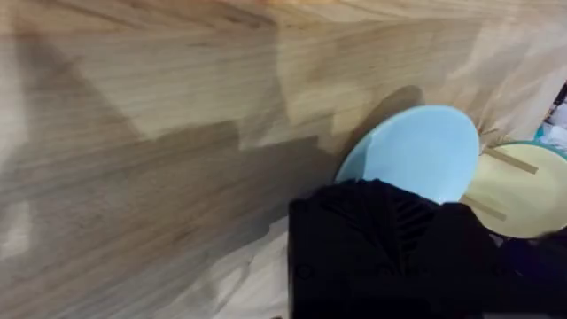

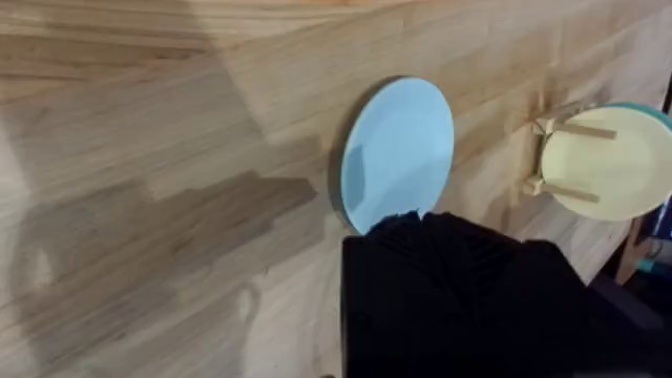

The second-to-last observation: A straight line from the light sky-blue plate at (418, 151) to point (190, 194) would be 15.2 centimeters long.
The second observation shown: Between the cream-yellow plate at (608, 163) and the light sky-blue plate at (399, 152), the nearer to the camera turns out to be the light sky-blue plate.
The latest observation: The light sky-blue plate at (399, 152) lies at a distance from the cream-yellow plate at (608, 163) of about 25.2 centimeters.
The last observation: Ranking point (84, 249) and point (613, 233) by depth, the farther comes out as point (613, 233).
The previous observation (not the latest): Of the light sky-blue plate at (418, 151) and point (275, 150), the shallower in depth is point (275, 150).
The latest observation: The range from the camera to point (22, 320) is 15.3 centimeters.
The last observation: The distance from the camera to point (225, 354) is 22.4 centimeters.
